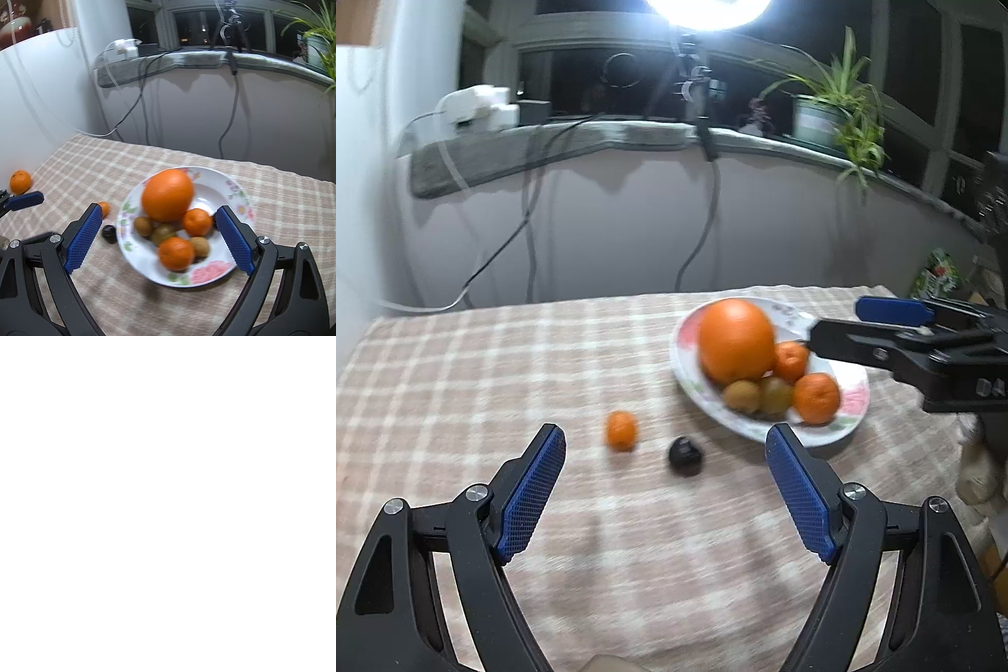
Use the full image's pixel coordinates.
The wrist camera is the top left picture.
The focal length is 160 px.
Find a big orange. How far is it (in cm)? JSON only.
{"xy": [168, 195], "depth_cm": 18.3}
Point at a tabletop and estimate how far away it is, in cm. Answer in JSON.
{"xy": [286, 196], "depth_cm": 20.6}
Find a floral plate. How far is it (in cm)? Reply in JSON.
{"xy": [211, 273], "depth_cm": 13.1}
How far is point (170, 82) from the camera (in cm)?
40.2
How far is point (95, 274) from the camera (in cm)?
16.7
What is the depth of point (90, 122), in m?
0.575
